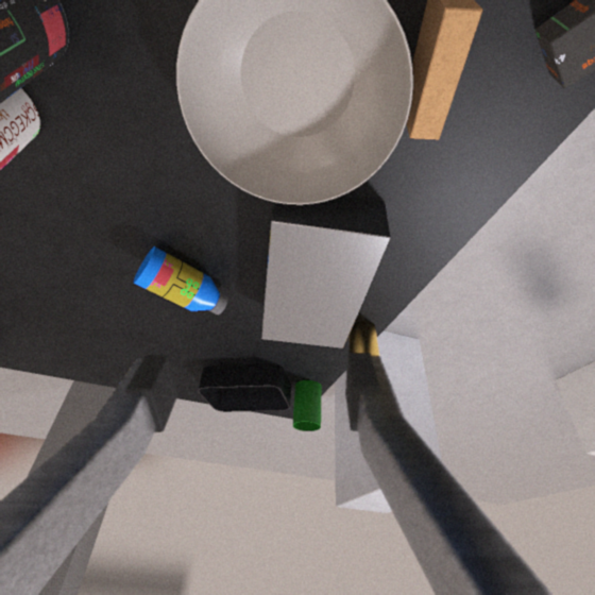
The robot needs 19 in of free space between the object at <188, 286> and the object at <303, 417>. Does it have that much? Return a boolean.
false
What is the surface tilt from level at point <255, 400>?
around 90°
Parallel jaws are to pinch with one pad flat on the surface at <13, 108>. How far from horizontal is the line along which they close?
around 0°
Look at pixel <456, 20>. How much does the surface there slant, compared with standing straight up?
around 90°
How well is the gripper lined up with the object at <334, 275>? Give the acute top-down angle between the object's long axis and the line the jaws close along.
around 81°
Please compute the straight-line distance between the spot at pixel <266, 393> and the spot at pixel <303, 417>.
around 5 in
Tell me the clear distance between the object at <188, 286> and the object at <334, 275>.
around 2 in
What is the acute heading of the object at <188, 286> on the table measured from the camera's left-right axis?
around 41°
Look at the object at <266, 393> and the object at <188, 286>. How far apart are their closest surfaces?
around 8 in
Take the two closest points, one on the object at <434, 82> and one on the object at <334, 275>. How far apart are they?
around 4 in
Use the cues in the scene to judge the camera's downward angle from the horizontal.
around 39°
